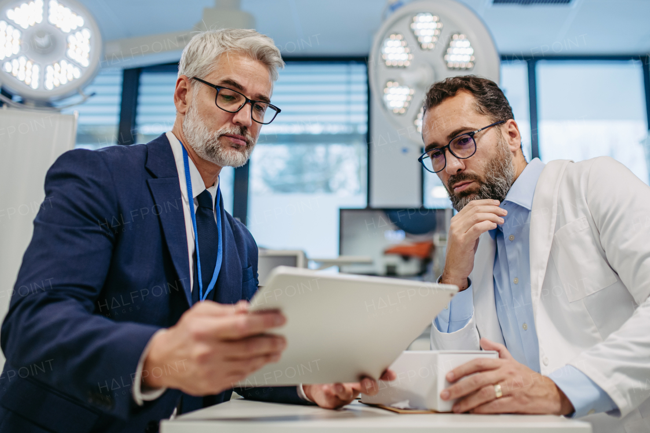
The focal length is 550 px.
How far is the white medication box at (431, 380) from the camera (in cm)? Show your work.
Endpoints: (361, 400), (497, 352)
Physical size ≈ 26.0 cm
Size in the image = √((497 - 361)² + (400 - 352)²) = 144 px
Distance from the camera = focal length × physical size / size in the image = 550 × 26.0 / 144 = 99.3 cm
